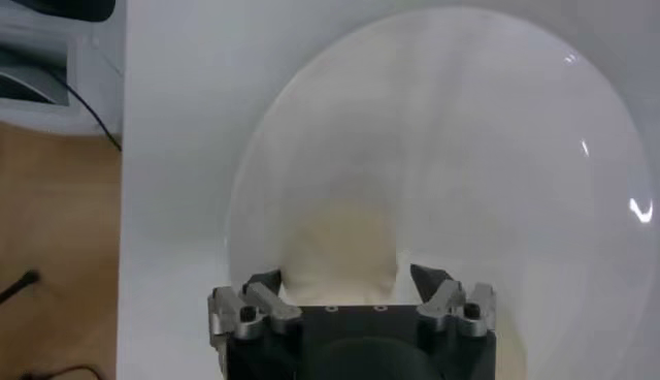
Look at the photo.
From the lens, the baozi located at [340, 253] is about 25.4 centimetres away.
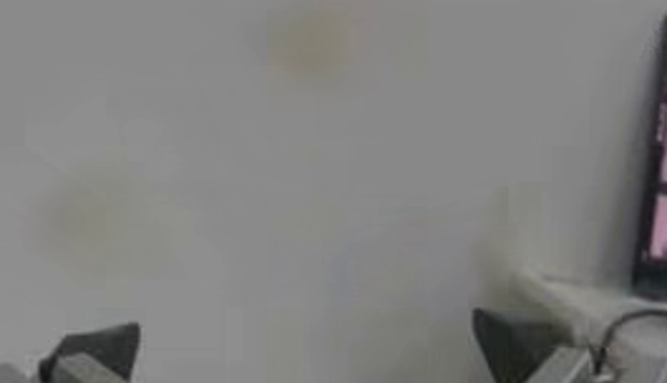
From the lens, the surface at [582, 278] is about 80.7 centimetres away.
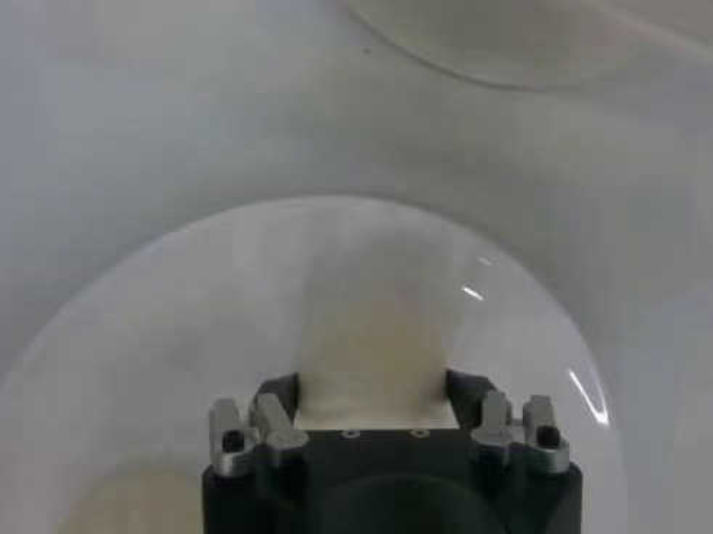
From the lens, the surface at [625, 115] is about 28.4 centimetres away.
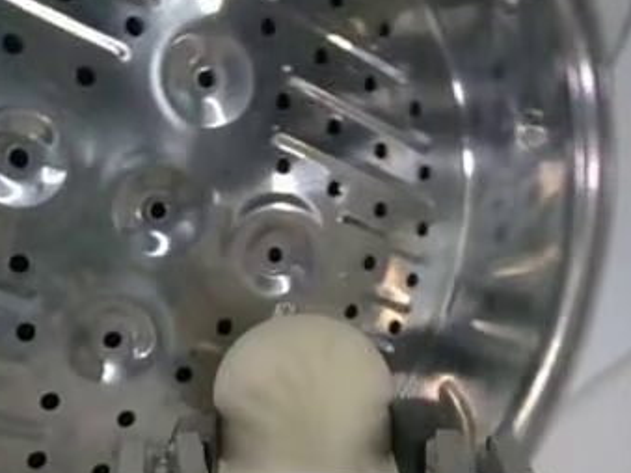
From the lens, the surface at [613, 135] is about 22.6 centimetres away.
